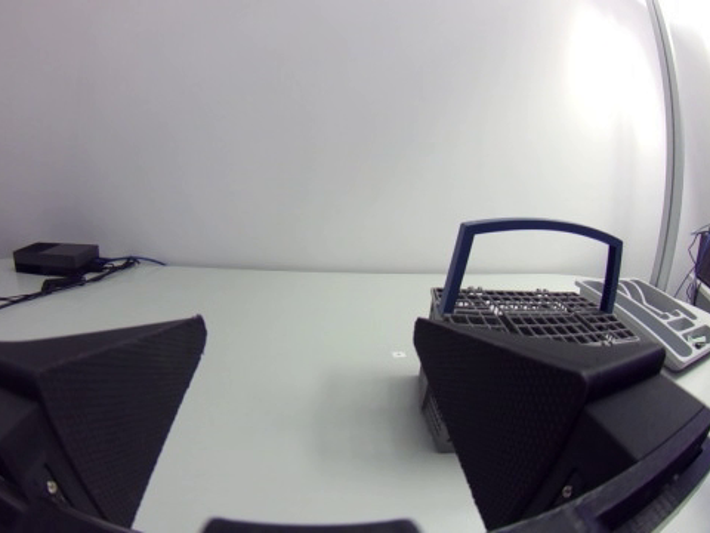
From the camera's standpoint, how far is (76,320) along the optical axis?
0.416 metres

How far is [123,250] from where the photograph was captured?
72.7 cm

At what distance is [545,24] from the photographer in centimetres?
69.1

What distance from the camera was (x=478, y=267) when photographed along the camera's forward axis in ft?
2.907

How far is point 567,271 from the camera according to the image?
0.951m

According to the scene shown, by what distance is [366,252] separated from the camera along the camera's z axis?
822 mm

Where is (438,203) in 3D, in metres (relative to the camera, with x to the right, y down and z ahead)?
(0.211, -0.153, 0.810)

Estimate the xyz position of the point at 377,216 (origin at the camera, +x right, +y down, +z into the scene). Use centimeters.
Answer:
(5.6, -11.8, 79.9)

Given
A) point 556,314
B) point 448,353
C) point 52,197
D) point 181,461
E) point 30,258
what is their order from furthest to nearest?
1. point 52,197
2. point 30,258
3. point 556,314
4. point 181,461
5. point 448,353

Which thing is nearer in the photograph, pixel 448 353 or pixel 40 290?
pixel 448 353

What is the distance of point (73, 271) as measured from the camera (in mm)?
566

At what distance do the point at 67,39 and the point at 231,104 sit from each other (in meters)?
0.588

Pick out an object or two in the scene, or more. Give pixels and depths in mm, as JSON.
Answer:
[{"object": "basket", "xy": [546, 320], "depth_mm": 302}]

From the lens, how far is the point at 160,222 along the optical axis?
724 millimetres

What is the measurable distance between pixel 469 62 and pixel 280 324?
2.497 feet

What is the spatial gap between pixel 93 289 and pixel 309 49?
72.3 cm

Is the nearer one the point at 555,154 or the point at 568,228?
the point at 568,228

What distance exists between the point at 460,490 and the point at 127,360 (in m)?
0.290
